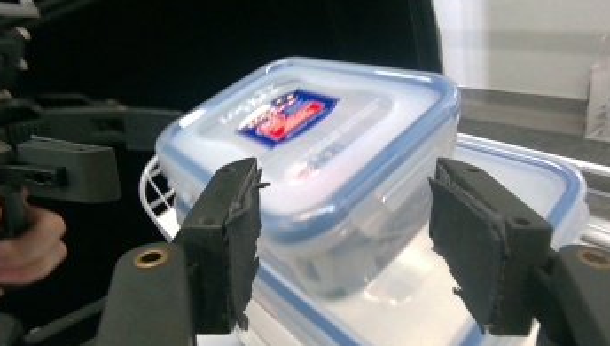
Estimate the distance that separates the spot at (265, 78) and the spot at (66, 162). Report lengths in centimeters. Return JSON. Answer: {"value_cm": 9.9}
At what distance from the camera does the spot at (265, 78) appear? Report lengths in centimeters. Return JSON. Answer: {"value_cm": 20.1}
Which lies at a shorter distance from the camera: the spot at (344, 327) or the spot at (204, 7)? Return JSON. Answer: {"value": "spot at (344, 327)"}
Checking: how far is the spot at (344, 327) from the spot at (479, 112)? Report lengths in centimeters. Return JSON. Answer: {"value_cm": 181.7}
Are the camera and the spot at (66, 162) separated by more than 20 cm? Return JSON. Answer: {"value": false}
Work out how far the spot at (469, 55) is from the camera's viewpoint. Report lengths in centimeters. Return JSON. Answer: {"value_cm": 173.5}
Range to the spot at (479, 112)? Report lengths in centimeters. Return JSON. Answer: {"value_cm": 173.8}
